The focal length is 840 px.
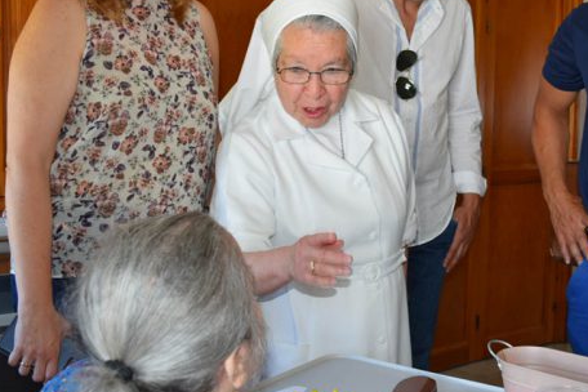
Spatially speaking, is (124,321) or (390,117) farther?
(390,117)

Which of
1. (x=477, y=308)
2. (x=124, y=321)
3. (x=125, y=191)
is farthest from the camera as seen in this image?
(x=477, y=308)

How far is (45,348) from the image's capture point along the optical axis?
1.68m

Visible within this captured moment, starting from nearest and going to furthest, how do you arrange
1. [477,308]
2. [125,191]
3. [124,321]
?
[124,321]
[125,191]
[477,308]

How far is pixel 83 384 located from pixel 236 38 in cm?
252

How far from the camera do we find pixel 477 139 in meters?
2.67

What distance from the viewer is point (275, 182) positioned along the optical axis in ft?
5.92

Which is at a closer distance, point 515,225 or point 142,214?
point 142,214

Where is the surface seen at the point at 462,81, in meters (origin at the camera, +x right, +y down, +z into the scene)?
(0.54, -0.36, 2.65)

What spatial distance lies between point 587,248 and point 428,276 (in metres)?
0.65

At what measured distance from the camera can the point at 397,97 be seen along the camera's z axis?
2487mm

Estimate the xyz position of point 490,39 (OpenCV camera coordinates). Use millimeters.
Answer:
(1014, -808, 4273)

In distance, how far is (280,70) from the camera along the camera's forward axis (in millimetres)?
1801

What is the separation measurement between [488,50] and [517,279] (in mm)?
1275

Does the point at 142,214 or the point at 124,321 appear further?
the point at 142,214

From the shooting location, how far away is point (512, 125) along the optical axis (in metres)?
4.47

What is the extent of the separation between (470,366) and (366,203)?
9.31 ft

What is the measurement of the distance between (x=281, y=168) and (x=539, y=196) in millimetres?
3133

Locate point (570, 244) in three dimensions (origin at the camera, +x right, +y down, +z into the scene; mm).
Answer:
(683, 120, 2050)

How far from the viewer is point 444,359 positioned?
14.1 ft

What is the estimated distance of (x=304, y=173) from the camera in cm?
183

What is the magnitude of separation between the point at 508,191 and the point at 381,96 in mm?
2222

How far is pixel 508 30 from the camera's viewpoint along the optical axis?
438 centimetres
